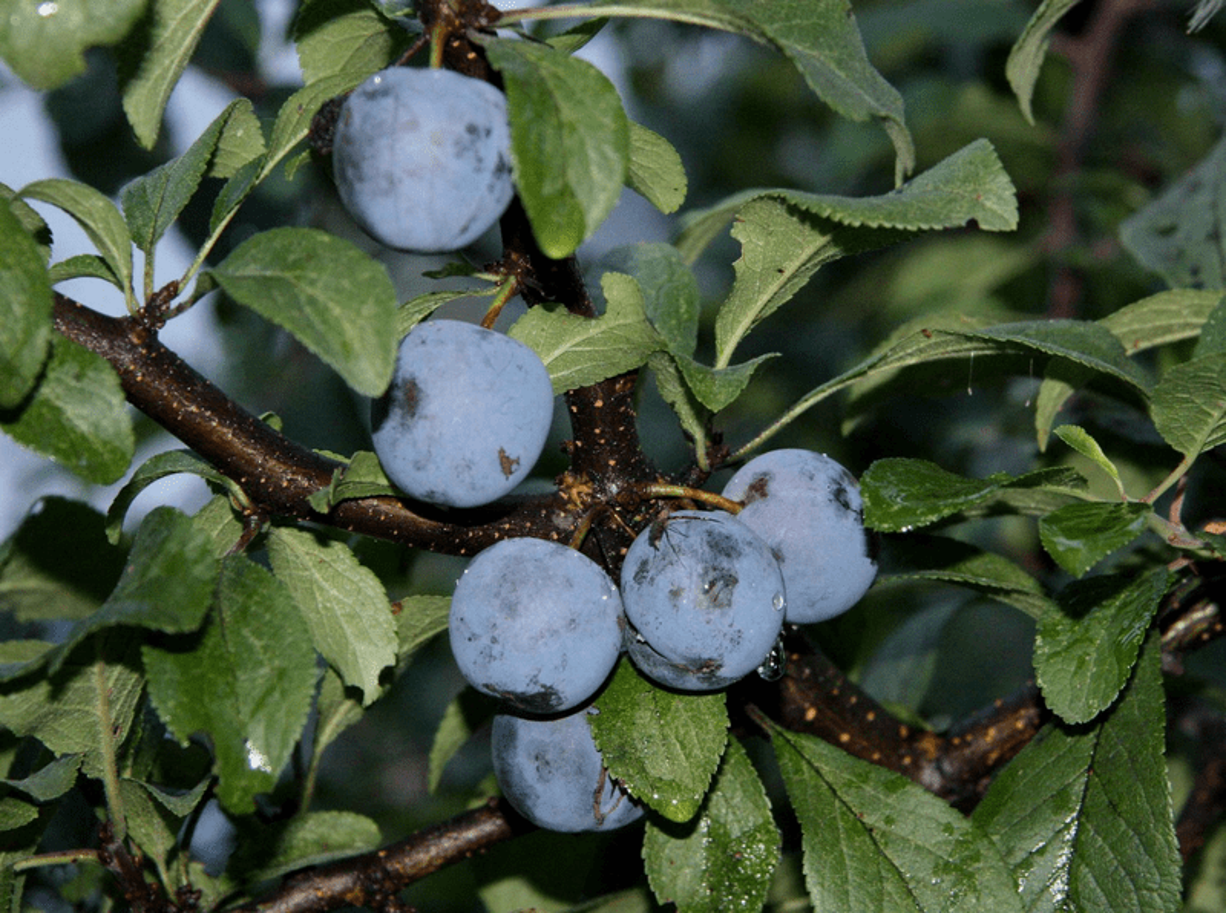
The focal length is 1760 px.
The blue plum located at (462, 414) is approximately 1.7 cm in width.
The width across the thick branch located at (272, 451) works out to 0.7 cm.
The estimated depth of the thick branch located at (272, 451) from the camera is 17.8 cm.
